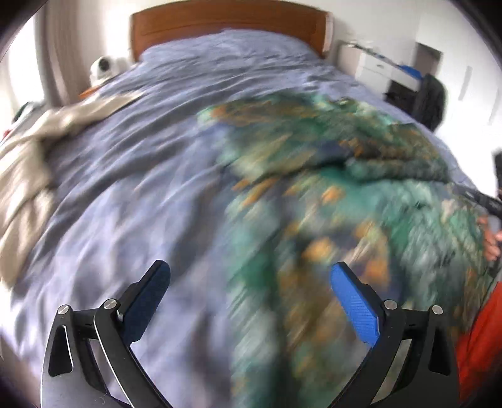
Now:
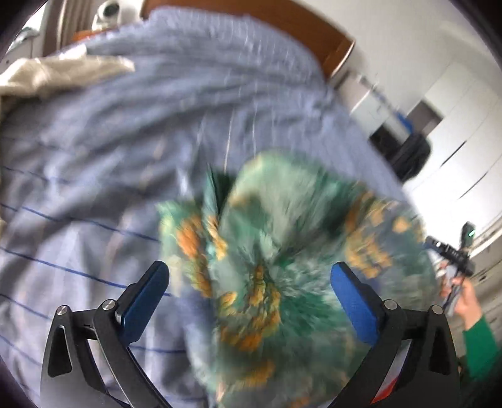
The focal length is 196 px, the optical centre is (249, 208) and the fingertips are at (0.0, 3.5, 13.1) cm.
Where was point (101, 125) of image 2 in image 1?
[126, 131]
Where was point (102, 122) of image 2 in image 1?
[127, 129]
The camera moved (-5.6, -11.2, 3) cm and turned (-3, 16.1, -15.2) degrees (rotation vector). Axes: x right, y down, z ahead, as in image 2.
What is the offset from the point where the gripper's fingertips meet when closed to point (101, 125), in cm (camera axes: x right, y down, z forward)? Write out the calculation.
Same point in image 1: (126, 131)
Lens distortion: too large to triangulate
Depth by eye ≈ 17.7 cm
Right of the camera ≈ -18.8 cm
Down from the camera ≈ -10.6 cm
Offset = (right, down, depth) − fingertips = (-18.8, -10.6, 17.7) − (0.0, 3.5, 13.1) = (-18.8, -14.1, 4.6) cm
Between the fingers? no
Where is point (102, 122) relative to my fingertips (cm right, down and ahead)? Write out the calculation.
Same point in image 1: (127, 129)
Lens distortion: too large to triangulate
Depth by eye ≈ 18.0 cm
Right of the camera ≈ -19.0 cm
Down from the camera ≈ -11.2 cm
Offset = (right, down, depth) − fingertips = (-19.0, -11.2, 18.0) − (0.0, 3.5, 13.1) = (-19.0, -14.7, 4.9) cm
Between the fingers? no
